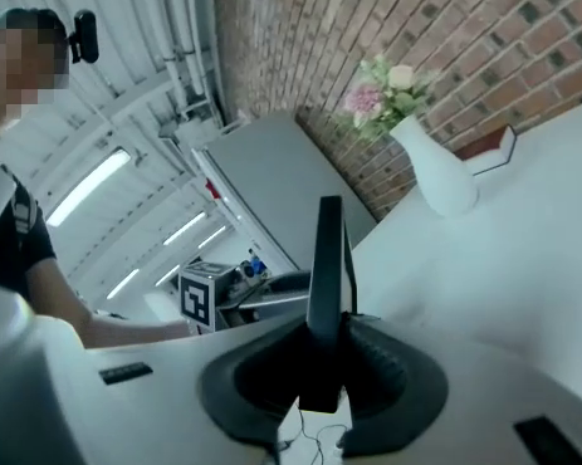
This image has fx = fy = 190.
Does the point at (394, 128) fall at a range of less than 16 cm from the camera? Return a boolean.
False
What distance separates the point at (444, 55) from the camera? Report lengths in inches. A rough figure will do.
It's roughly 11 in from the lens.
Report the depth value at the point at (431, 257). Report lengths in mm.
Maybe 257 mm.
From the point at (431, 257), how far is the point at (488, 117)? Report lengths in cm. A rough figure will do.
Approximately 46 cm.
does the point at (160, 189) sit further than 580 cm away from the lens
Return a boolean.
False
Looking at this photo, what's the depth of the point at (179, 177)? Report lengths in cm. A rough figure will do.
Approximately 310 cm.
